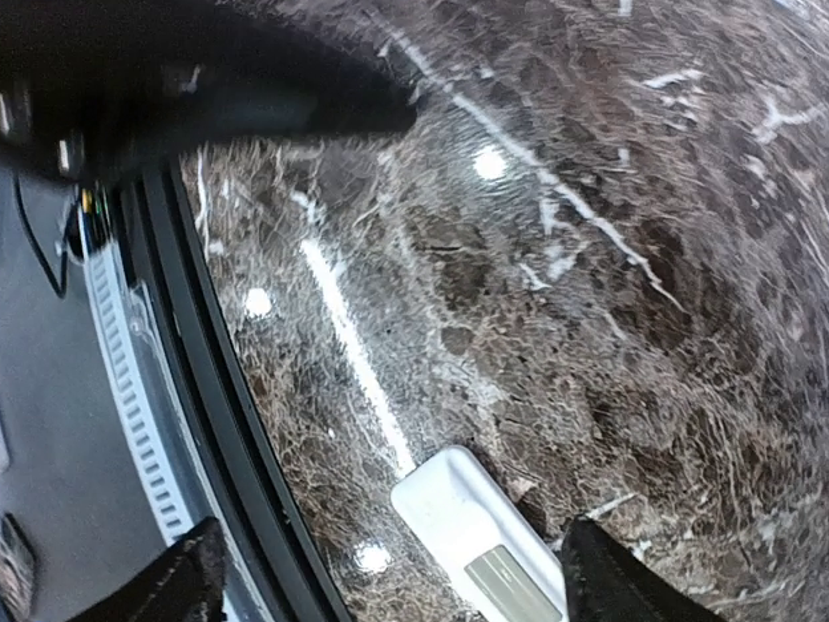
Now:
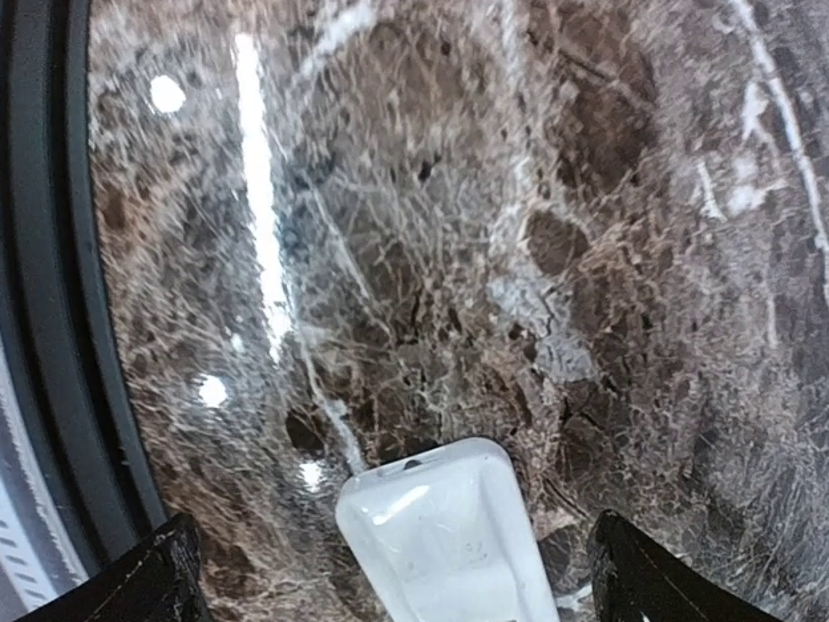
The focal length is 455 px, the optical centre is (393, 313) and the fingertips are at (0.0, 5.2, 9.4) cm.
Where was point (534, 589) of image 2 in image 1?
[514, 527]
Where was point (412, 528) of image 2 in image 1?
[423, 495]
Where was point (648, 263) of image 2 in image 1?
[510, 329]
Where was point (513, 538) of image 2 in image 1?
[481, 491]
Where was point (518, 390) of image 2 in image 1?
[466, 416]
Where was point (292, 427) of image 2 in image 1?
[366, 467]
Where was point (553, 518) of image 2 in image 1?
[519, 485]
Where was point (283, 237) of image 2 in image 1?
[338, 378]
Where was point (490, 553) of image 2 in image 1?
[467, 499]
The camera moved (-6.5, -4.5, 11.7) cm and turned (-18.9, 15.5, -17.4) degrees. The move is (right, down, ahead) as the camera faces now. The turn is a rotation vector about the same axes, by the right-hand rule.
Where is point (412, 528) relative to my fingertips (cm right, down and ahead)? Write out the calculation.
Match in image 1: (423, 495)
Lens distortion: large, but it mostly cancels out here
Corrected for the turn = (423, 495) rotated by (18.9, -15.5, 17.4) degrees = (270, 323)
Parallax in y = 323 − 528 = -205 px
Pixels from centre = 323 − 313 = 10 px
Depth = (focal length × move down − pixels from centre × move ahead) / parallax = (455 × (-4.5) − 10 × 11.7) / (-205) = (-2047.5 − 117) / (-205) = -2164.5 / (-205) = 10.6 cm
Right of the camera ≈ 0.5 cm
Down from the camera ≈ 5.4 cm
From the fingertips = (right, down, depth) − fingertips = (0.5, 5.4, 10.6) − (0.0, 5.2, 9.4) = (0.5, 0.2, 1.2) cm
Is that point where the fingertips would close? maybe
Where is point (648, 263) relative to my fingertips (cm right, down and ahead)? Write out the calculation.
Match in image 1: (510, 329)
Lens distortion: too large to triangulate
Depth ≈ 11.0 cm
Right of the camera ≈ 7.0 cm
Down from the camera ≈ -1.3 cm
From the fingertips = (right, down, depth) − fingertips = (7.0, -1.3, 11.0) − (0.0, 5.2, 9.4) = (7.0, -6.5, 1.6) cm
Is that point where the fingertips would close? no
